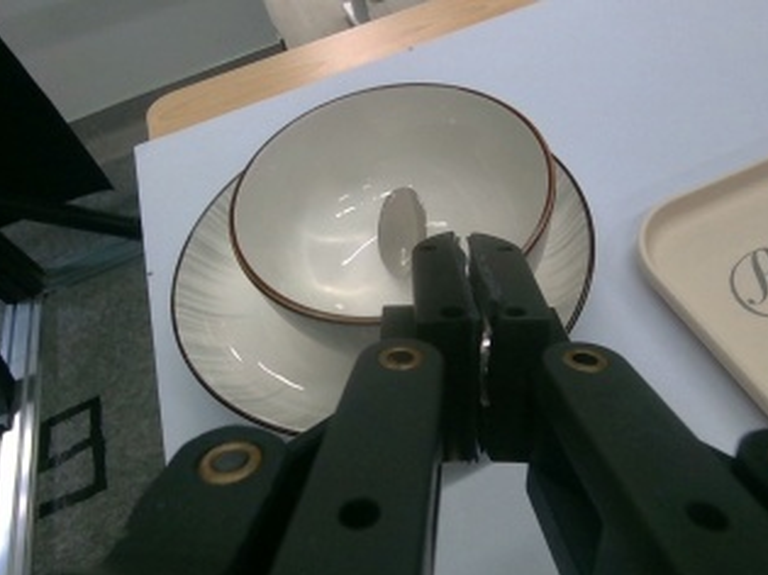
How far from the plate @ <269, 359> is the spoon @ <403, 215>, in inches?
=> 3.2 inches.
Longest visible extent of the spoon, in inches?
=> 1.4 inches.
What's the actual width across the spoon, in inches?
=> 0.8 inches.
